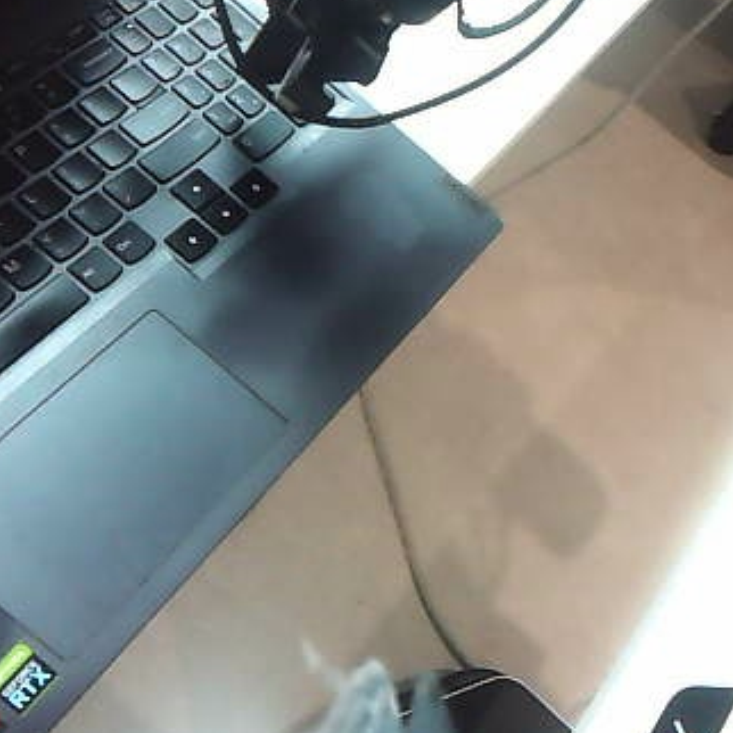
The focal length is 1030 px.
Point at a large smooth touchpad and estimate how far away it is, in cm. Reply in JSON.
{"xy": [78, 506], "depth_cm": 38.8}
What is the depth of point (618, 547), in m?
1.340
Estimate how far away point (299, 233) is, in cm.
48.0
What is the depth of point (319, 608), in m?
1.158
